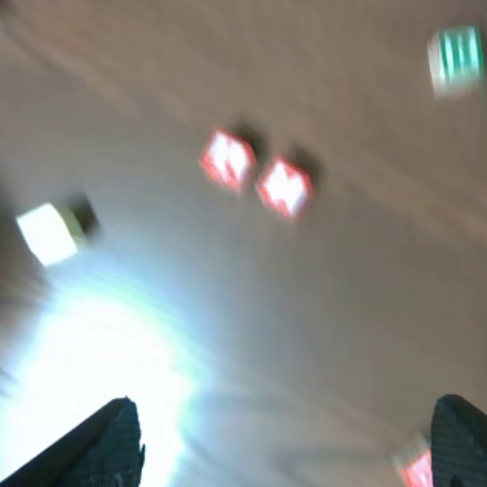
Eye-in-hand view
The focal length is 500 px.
Q1. the red-faced wooden cube at (285, 182) how wide
Measure in inches.
A1. 1.4

Q2. How far away does the red-faced wooden cube at (285, 182) sit from the point where this was shot, in inches?
A2. 14.7

